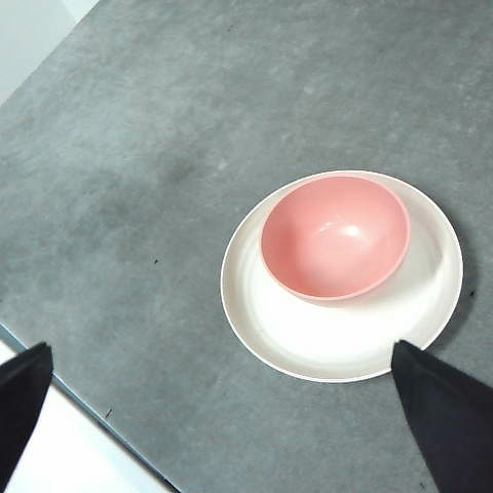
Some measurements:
### Tell me: right or left, which way does the bowl @ (335,236) have to move to be centred across the width of the photo?
left

### Considering only the image's vertical axis, to reach the white plate @ (338,341), which way does the bowl @ (335,236) need to move?
down

### Is the bowl @ (335,236) narrower than a width of 200 millimetres? Answer yes or no.
yes

### left or right: which way must the white plate @ (338,341) shift to be centred horizontally in the frame?
left

